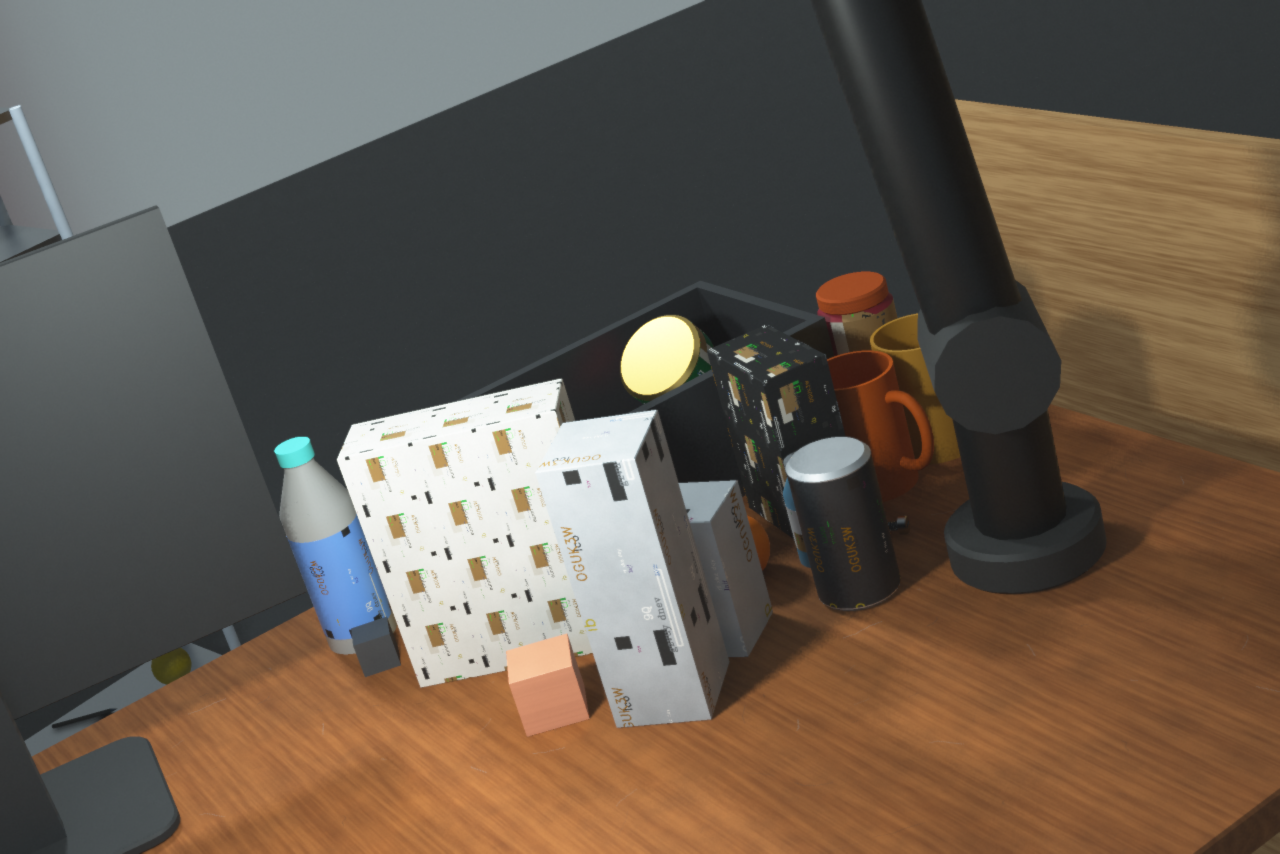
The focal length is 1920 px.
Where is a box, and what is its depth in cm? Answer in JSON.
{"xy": [634, 568], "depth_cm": 135.4}
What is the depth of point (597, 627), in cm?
138.5
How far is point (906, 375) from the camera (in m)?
1.63
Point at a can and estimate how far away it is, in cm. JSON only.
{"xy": [663, 357], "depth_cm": 172.1}
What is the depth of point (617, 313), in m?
4.34
